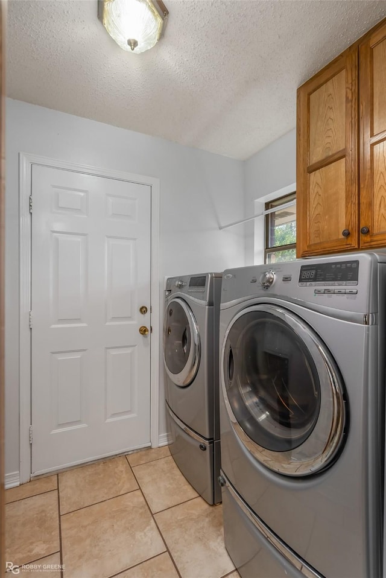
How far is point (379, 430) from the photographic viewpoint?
2.41ft

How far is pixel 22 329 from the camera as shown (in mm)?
1771

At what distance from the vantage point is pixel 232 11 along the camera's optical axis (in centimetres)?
120

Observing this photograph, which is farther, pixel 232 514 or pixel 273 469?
pixel 232 514

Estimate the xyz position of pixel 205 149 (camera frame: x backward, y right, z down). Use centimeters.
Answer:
(-241, 11, -121)

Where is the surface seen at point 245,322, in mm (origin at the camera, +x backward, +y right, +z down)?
(-1114, 212, 134)

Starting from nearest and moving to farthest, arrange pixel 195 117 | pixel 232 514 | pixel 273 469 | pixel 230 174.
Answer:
pixel 273 469 < pixel 232 514 < pixel 195 117 < pixel 230 174

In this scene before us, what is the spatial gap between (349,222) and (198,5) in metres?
1.15

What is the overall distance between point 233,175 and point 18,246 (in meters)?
1.86

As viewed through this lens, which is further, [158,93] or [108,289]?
[108,289]

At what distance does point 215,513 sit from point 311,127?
2.17 m

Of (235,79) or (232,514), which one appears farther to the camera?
(235,79)

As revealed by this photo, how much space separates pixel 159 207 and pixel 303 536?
6.72ft

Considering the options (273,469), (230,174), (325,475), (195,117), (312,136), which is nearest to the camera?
(325,475)

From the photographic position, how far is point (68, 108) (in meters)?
1.85

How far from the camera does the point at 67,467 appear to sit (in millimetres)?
1883

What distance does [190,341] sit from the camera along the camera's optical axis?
1.66 m

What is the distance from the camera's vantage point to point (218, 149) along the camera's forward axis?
95.1 inches

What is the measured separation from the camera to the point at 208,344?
5.09ft

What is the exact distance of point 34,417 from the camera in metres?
1.79

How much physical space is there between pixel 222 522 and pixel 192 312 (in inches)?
44.1

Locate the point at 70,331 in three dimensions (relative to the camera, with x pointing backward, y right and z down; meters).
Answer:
(-1.91, -0.84, 0.29)

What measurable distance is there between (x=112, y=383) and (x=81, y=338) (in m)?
0.40
